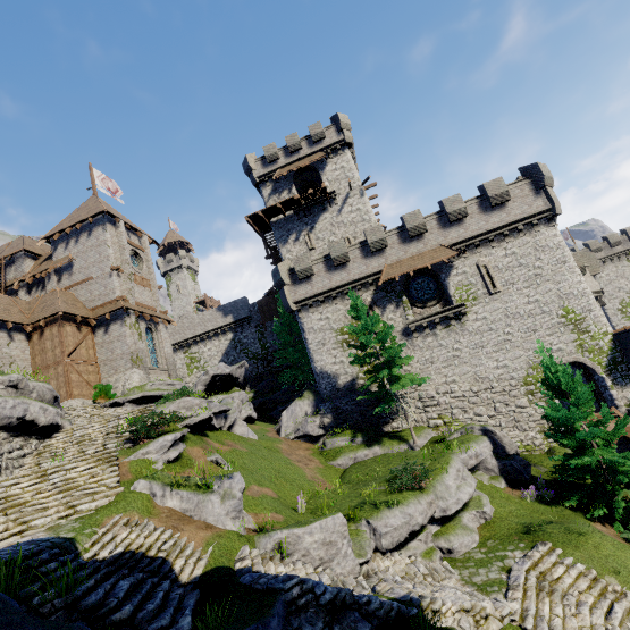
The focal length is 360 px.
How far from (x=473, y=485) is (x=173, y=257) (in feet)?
235

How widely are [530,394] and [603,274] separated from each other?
42066 mm

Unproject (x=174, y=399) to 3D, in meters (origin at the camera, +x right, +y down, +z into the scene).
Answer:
(-7.66, 4.55, 19.26)

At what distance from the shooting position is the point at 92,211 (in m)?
31.5

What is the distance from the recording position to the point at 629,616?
10.9 meters

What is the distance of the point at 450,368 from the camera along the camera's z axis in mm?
25988

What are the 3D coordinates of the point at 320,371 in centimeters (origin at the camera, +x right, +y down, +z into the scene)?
(38, 435, 2780)

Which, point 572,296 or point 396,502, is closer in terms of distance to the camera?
point 396,502

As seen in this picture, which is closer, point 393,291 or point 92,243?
point 393,291

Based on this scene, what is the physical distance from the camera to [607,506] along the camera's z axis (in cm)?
1583

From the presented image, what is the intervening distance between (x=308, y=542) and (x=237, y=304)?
35239 millimetres

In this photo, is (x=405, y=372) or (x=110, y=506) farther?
(x=405, y=372)

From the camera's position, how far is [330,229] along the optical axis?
35.8 m

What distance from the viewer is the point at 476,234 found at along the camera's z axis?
88.6ft

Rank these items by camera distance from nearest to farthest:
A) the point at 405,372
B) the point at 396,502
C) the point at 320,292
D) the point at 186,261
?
1. the point at 396,502
2. the point at 405,372
3. the point at 320,292
4. the point at 186,261

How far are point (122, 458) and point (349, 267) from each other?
66.3ft

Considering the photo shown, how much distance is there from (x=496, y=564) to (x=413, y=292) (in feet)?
61.3

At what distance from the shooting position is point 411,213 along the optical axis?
27821 mm

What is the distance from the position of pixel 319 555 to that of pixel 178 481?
16.6 feet

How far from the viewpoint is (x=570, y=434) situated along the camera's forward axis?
1770 cm

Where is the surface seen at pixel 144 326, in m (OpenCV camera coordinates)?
(-14.74, 0.97, 30.68)

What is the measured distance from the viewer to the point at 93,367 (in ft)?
90.4

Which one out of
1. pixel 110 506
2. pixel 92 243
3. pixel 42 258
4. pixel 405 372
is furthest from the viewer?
pixel 42 258
